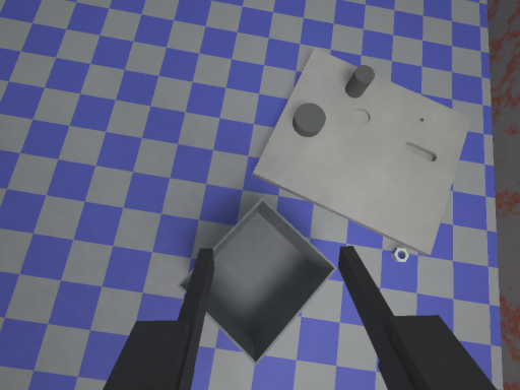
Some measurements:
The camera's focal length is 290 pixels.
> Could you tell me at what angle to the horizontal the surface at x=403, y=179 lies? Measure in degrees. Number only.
0
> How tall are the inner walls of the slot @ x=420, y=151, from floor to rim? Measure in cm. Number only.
0.6
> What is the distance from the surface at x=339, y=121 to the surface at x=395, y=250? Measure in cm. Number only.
14.3
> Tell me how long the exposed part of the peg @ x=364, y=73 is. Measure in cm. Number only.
2.7
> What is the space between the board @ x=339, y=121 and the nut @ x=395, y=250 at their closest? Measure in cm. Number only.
0.4
